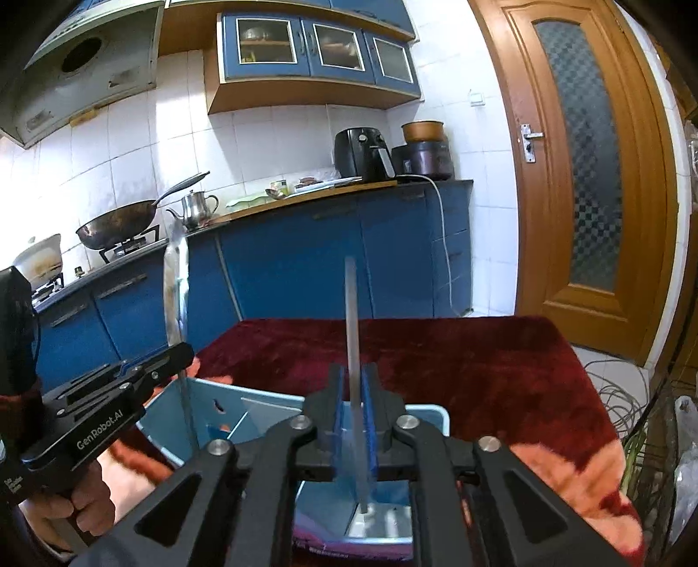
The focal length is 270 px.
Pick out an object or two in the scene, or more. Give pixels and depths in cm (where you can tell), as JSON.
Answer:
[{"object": "bin", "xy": [430, 414]}, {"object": "air fryer", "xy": [359, 152], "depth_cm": 102.6}, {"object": "thin grey flat utensil", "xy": [351, 331]}, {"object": "dark red cloth", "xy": [458, 357], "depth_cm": 30.3}, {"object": "wok", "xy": [116, 227]}, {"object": "wooden door", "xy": [588, 174]}]

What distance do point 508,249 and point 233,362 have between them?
136.9cm

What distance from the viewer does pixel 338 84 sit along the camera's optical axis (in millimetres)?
909

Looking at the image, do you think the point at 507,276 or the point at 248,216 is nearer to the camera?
the point at 248,216

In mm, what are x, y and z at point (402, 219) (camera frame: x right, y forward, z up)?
(208, 1003, 329)

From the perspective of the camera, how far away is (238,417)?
16.9 cm

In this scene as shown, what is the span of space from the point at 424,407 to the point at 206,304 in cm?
67.1

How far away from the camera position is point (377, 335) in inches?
15.12

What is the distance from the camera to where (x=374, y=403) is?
0.092 metres

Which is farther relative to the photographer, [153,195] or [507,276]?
[507,276]

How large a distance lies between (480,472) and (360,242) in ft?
2.917

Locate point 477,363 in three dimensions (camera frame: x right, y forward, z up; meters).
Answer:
(0.150, 0.286, -0.071)

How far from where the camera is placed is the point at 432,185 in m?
1.054

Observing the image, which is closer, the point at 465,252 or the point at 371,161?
the point at 371,161

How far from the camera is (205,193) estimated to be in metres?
0.968

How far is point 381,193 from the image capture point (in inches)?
35.80

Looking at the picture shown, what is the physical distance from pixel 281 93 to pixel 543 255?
1394 millimetres

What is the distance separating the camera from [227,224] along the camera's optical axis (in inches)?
24.65
